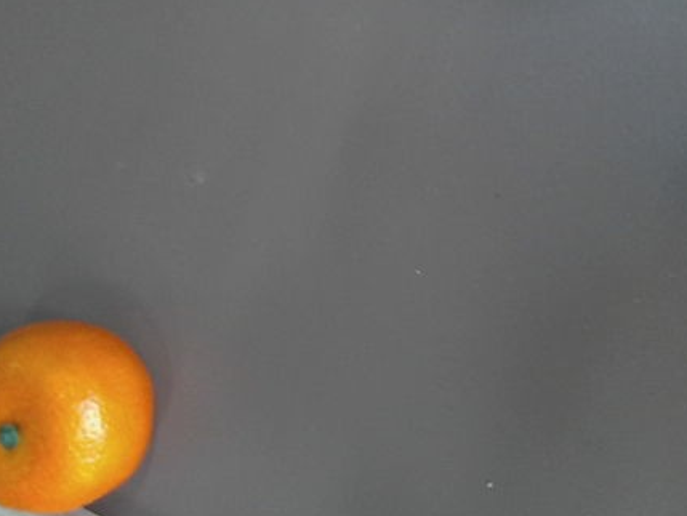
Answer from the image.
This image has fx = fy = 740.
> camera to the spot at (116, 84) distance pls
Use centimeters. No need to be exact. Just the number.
33
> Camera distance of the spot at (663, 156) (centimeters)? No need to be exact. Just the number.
28
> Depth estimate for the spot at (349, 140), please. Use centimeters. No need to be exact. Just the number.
30
